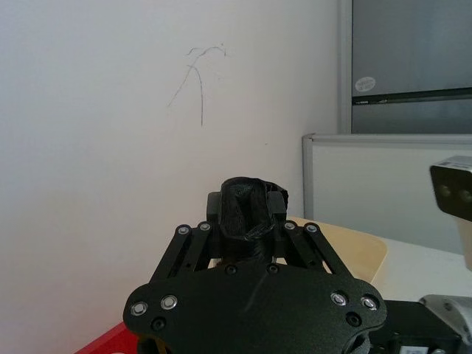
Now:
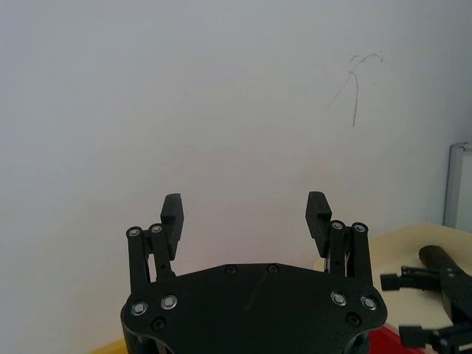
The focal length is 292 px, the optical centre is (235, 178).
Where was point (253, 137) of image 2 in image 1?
[64, 146]
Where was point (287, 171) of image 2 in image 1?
[123, 183]
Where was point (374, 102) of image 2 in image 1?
[222, 98]
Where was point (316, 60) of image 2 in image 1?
[144, 50]
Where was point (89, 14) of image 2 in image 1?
out of view
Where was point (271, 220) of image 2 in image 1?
[109, 245]
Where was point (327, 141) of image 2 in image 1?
[171, 143]
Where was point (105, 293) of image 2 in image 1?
out of view
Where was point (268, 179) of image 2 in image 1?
[98, 196]
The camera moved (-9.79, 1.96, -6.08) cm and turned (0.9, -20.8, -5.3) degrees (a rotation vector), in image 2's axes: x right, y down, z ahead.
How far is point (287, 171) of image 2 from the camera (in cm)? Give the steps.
Same point in image 1: (123, 183)
Lens distortion: small
Corrected for the turn = (123, 183) rotated by (-0.9, 20.8, 5.3) degrees = (234, 182)
Shift in x = 234 - 287 = -53 px
Pixels from centre = 234 - 235 = -1 px
Depth = (focal length * move right - pixels from centre * move ahead) / shift = (292 * (-9.79) - (-1) * (-6.08)) / (-53) = (-2858.68 - 6.08) / (-53) = -2864.76 / (-53) = 54.1 cm
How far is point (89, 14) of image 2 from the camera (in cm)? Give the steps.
Same point in image 1: out of view, so can't triangulate
Estimated depth ~ 32.8 cm
